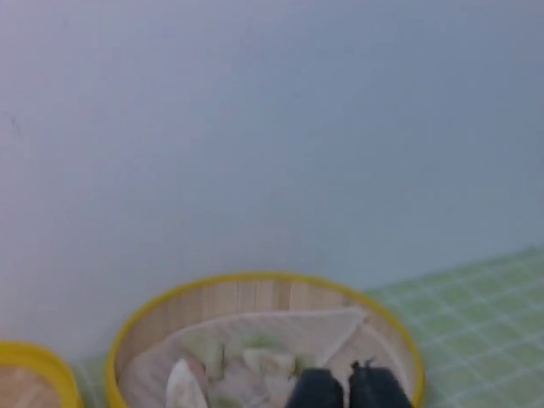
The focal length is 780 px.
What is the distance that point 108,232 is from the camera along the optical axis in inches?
27.36

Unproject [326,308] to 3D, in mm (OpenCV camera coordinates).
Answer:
(52, 100, 740)

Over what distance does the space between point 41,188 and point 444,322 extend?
1.405 ft

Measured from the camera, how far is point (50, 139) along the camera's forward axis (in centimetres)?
63.4

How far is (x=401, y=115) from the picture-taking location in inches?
30.64

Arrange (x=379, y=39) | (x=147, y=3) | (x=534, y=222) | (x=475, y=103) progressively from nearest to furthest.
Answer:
1. (x=147, y=3)
2. (x=379, y=39)
3. (x=475, y=103)
4. (x=534, y=222)

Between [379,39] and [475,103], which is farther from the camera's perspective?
[475,103]

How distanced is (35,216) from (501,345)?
46.7cm

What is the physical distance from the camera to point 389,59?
0.743 meters

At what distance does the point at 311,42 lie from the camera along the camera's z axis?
69.7 cm

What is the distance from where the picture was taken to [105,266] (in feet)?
2.325

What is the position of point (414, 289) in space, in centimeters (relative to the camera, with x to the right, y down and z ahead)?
(16.1, 9.7, 87.6)

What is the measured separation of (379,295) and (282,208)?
0.574 ft

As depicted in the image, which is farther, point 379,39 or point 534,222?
point 534,222

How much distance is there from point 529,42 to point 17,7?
506 mm

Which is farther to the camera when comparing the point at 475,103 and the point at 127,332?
the point at 475,103

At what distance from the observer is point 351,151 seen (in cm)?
77.2

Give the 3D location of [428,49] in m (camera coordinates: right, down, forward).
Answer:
(0.152, -0.150, 0.759)

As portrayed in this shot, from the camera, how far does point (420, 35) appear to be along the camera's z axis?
74.6 centimetres

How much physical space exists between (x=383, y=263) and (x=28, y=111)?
1.367ft

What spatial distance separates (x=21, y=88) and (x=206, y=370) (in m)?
0.268

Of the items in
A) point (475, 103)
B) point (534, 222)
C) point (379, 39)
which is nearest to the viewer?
point (379, 39)

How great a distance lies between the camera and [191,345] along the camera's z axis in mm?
693
